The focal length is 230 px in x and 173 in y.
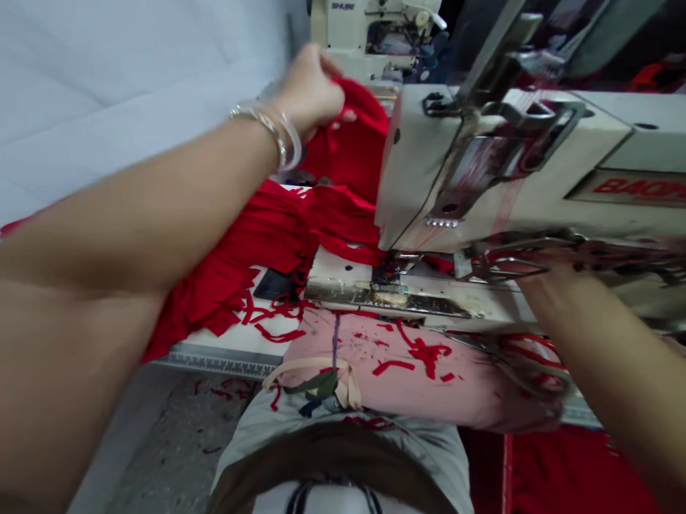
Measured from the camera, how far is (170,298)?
0.292m

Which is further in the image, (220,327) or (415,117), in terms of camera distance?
(220,327)

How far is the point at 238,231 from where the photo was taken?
376mm

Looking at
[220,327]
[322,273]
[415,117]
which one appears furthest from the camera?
[220,327]

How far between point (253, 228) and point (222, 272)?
0.111 meters

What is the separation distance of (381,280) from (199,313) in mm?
247

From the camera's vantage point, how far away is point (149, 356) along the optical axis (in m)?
0.281

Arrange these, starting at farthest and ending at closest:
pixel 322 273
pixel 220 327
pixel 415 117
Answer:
pixel 220 327 → pixel 322 273 → pixel 415 117

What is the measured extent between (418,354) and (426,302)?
10.8 cm

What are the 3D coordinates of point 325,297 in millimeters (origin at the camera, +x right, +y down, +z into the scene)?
(-21, 62, 261)

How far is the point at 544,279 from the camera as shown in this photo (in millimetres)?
218

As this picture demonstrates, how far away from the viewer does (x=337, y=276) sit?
28.1cm

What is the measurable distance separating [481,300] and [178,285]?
15.07 inches

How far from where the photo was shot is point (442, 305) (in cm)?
26.5

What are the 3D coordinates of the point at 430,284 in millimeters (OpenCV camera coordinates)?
(105, 44, 279)

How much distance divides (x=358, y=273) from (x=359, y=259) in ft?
0.081

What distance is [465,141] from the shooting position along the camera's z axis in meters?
0.104

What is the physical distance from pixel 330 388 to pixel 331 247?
23.1 centimetres

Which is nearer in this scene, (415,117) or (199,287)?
(415,117)

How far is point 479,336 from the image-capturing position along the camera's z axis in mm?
331

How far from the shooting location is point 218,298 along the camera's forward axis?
30.1 cm

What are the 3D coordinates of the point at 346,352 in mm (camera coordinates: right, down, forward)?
(4, 166, 295)
